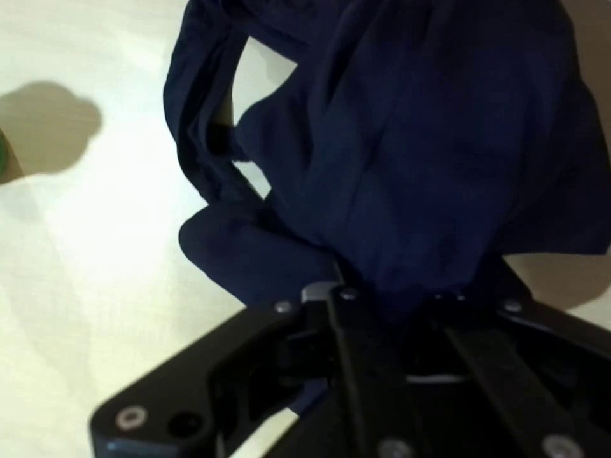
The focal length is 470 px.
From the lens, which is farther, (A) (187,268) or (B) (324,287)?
(A) (187,268)

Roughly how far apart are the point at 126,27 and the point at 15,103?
0.11 meters

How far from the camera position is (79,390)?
0.40 metres

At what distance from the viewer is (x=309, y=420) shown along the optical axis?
8.6 cm

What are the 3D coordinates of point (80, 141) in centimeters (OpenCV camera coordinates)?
(-17.2, -6.7, 35.0)

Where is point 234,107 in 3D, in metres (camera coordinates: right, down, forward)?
(-0.049, -0.084, 0.321)

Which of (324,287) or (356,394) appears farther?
(324,287)

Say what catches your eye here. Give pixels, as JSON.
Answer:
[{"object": "navy garment", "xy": [414, 159]}]

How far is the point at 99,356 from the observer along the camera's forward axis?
390mm

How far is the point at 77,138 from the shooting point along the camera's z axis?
0.35 metres

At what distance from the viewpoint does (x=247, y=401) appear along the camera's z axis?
0.373 feet

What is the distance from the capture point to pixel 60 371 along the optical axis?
1.321 ft

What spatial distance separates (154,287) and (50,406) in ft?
0.55

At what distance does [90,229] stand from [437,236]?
31.4cm

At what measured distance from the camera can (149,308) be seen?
0.37 meters

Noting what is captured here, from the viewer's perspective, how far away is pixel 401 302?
0.13 metres

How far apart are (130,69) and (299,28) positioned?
0.13 metres
